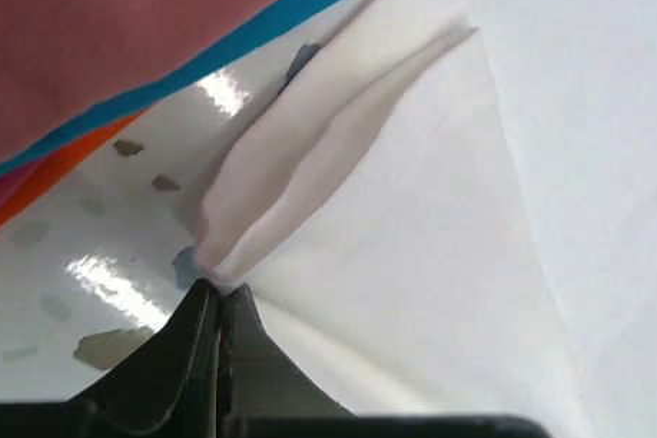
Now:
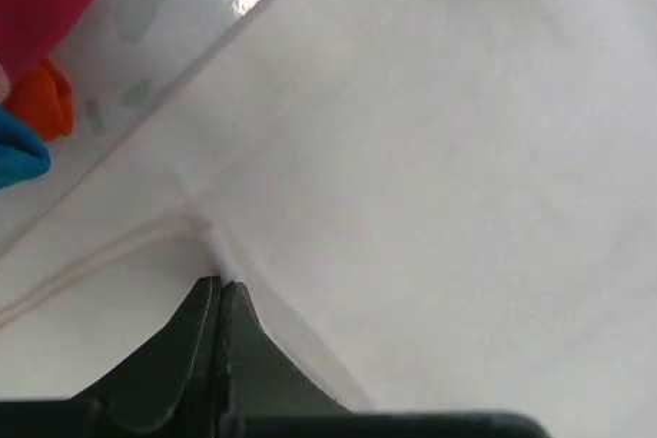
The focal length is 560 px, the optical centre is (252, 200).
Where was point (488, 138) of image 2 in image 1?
[580, 30]
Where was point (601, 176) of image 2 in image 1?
[651, 67]
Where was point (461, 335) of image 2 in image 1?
[551, 208]
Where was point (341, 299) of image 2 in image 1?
[470, 174]
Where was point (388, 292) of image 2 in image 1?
[504, 168]
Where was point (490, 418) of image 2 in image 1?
on the gripper
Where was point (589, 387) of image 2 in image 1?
[634, 256]
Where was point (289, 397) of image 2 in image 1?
on the gripper
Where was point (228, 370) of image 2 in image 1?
on the gripper
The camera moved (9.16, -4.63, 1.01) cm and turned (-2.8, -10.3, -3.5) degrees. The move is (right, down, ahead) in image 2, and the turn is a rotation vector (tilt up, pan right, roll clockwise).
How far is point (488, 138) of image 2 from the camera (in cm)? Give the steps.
Same point in image 1: (580, 30)
Lens distortion: small
With the camera's turn undone = (580, 30) rotated by (2.8, 10.3, 3.5) degrees = (753, 0)
Shift in x = 753 − 488 = 265 px
Pixels from centre = 753 − 252 = 501 px
Depth = (focal length × move right − pixels from centre × move ahead) ÷ shift = (560 × 9.16 − 501 × 1.01) ÷ 265 = (5129.6 − 506.01) ÷ 265 = 4623.59 ÷ 265 = 17.4 cm
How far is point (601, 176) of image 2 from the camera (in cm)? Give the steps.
Same point in image 1: (651, 67)
Lens distortion: small
With the camera's turn undone = (651, 67) rotated by (2.8, 10.3, 3.5) degrees = (845, 45)
Shift in x = 845 − 601 = 244 px
Pixels from centre = 845 − 252 = 593 px
Depth = (focal length × move right − pixels from centre × move ahead) ÷ shift = (560 × 9.16 − 593 × 1.01) ÷ 244 = (5129.6 − 598.93) ÷ 244 = 4530.67 ÷ 244 = 18.6 cm
